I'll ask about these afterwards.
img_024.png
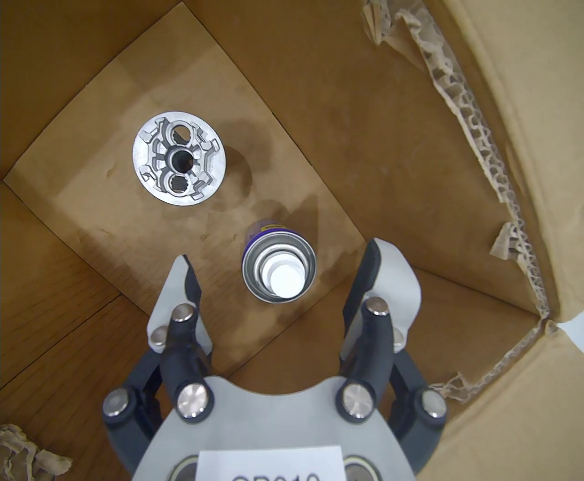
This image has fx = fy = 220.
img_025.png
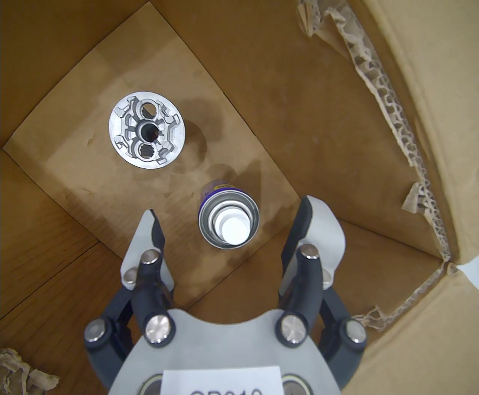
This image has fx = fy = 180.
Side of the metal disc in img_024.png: left.
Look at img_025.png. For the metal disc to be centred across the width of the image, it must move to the right.
